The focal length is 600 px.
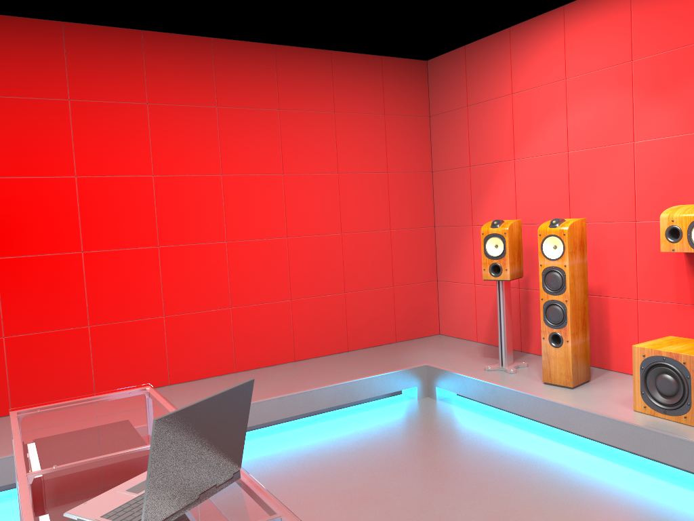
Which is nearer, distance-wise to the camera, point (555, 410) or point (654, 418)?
point (654, 418)

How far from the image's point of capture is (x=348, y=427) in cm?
396

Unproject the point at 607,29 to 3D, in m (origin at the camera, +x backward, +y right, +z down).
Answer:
(-3.87, 1.68, -1.48)

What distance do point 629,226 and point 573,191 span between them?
496mm

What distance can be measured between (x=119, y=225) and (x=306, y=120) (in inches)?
65.9

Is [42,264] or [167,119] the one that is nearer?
[42,264]

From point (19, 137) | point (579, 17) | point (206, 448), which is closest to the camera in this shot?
point (206, 448)

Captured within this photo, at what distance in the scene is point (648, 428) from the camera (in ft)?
9.81

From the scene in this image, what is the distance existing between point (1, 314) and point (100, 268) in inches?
25.6

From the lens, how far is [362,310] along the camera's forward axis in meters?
5.15

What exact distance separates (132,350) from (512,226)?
109 inches

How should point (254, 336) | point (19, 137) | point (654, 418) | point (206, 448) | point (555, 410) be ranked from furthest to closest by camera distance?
point (254, 336) > point (19, 137) > point (555, 410) > point (654, 418) > point (206, 448)

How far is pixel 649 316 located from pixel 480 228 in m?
1.59

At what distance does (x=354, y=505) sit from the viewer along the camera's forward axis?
2.89 metres

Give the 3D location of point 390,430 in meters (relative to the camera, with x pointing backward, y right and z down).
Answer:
(-3.87, 0.28, 1.09)

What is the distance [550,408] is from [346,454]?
4.02 ft

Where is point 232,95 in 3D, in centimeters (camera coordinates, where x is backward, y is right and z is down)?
(-450, -86, -123)

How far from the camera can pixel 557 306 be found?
12.2 ft

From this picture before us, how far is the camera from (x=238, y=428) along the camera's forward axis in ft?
5.10

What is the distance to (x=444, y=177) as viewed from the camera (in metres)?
5.36

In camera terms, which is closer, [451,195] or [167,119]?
[167,119]

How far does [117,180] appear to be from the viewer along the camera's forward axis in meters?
4.10

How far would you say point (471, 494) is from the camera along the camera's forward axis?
293 centimetres
